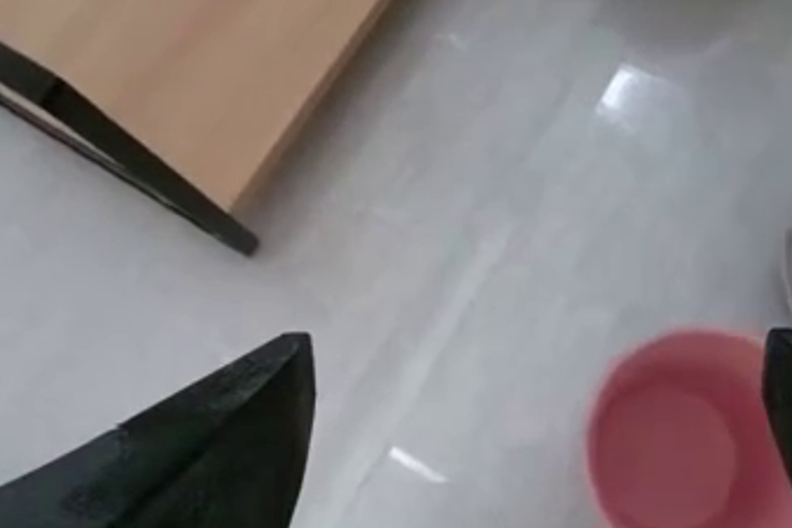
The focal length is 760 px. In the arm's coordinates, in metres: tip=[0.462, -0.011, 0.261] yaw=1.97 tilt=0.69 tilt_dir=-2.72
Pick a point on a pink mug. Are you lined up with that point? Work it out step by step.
Pink mug: pixel (683, 461)
Spot straight below the gripper: (505, 466)
Gap right in the picture ≈ 0.078 m
Gap up in the picture ≈ 0.001 m
Picture right, in the arm's axes = (cos(yaw), sin(yaw)) = (cos(1.97), sin(1.97)) = (-0.389, 0.921)
Picture up, in the arm's axes = (-sin(yaw), cos(yaw)) = (-0.921, -0.389)
Move = gap right × picture right + gap up × picture up = 0.078 × (-0.389, 0.921) + 0.001 × (-0.921, -0.389) = (-0.031, 0.071) m
Goal = tip + move = (0.462, -0.011) + (-0.031, 0.071) = (0.431, 0.060) m
Length of the move = √((-0.031)² + 0.071²) = 0.077 m
Lined up (within 0.02 m)? 0.077 ≥ 0.02, so no
